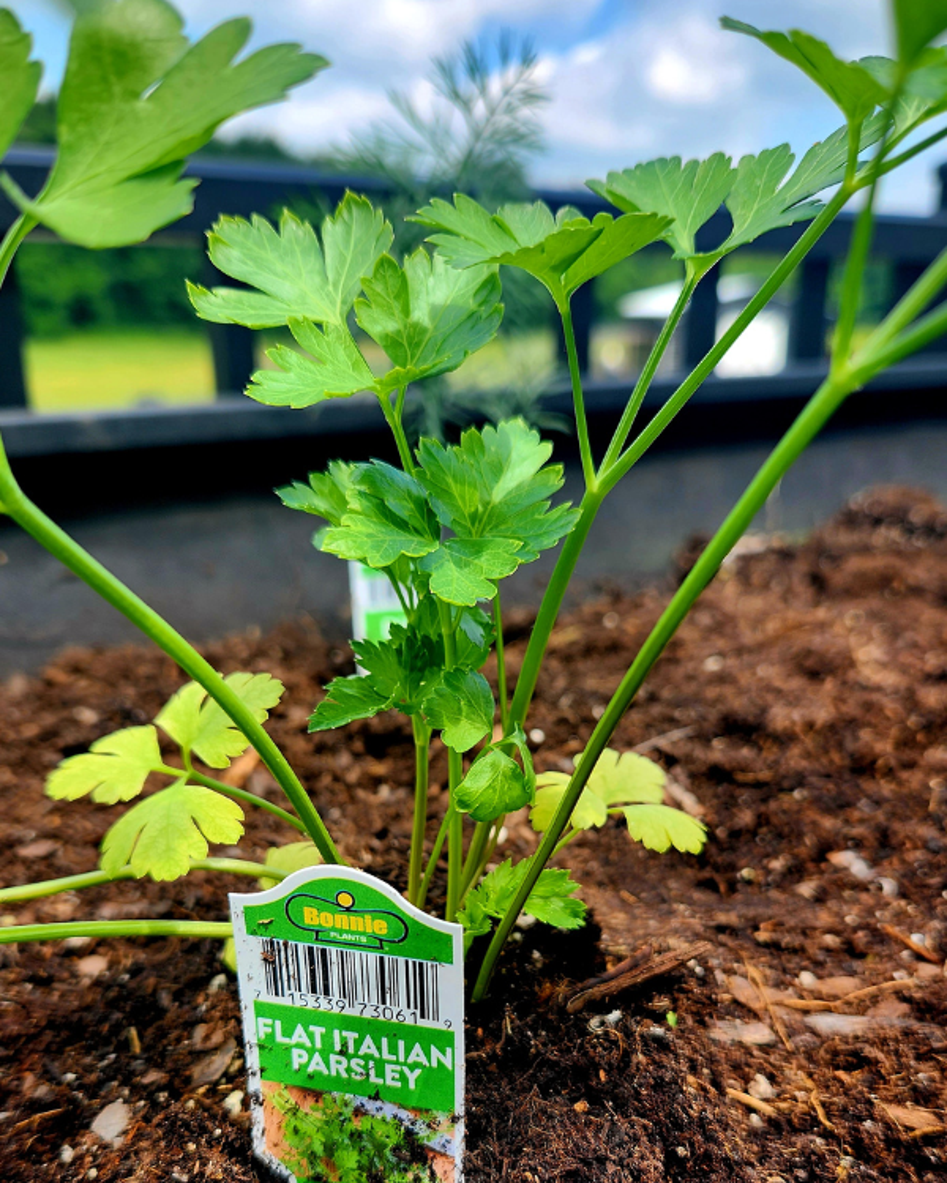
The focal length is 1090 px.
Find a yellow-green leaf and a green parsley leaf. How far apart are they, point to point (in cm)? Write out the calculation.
Yellow-green leaf: pixel (171, 832), depth ≈ 26.6 cm
Green parsley leaf: pixel (537, 238), depth ≈ 24.6 cm
Difference across the image ≈ 16.4 cm
Depth difference = 26.6 - 24.6 = 2.0 cm
Distance = √(difference across the image² + depth difference²) = √(16.4² + 2.0²) = 16.5 cm
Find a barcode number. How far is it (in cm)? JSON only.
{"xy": [352, 980], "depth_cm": 25.6}
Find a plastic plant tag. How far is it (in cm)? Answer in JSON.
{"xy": [373, 603], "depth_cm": 46.0}
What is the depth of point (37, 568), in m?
0.571
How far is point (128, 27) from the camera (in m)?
0.199
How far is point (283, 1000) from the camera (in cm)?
26.2
